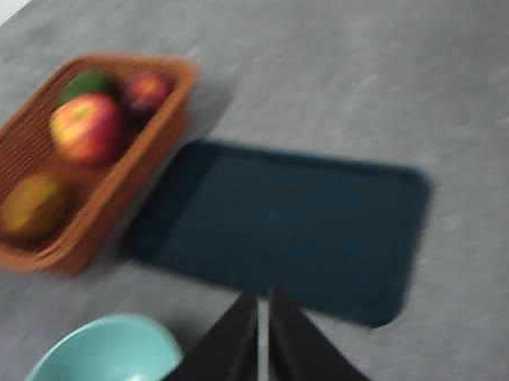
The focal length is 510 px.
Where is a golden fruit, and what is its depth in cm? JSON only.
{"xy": [32, 207], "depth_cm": 48.8}
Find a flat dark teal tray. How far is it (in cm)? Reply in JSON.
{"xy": [285, 223], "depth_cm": 46.9}
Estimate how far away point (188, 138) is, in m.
0.585
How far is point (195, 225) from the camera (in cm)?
49.2
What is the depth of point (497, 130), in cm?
48.9
